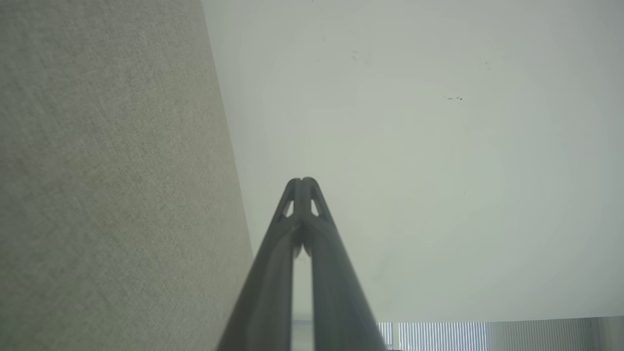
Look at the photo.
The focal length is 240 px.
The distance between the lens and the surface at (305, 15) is 0.494 m.
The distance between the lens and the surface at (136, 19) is 0.189 m.
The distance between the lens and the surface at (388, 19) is 0.497 m.
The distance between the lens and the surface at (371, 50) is 0.530 m.
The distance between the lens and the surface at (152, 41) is 0.209 m.
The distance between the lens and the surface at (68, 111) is 0.134 m.
